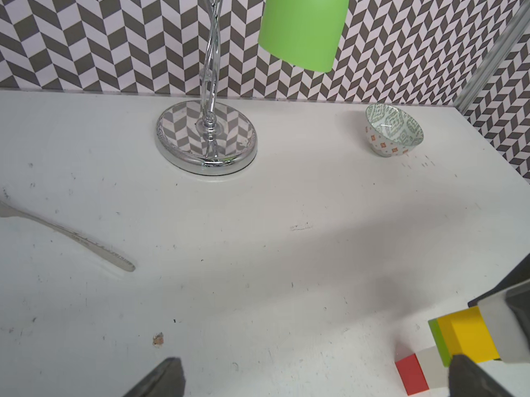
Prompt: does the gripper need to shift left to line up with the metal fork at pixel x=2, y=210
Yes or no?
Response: Yes

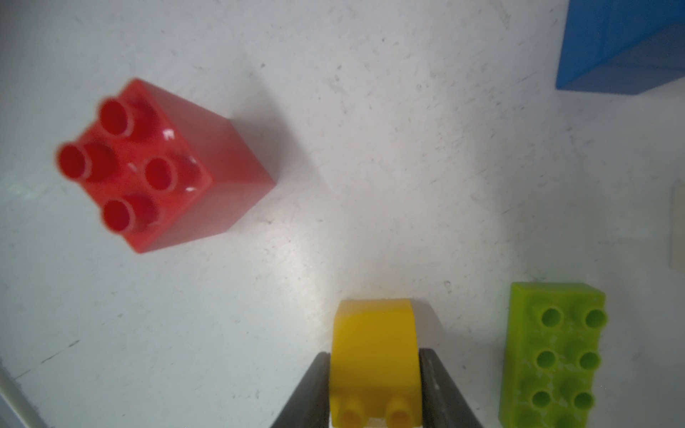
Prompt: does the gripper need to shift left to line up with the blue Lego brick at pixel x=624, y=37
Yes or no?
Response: No

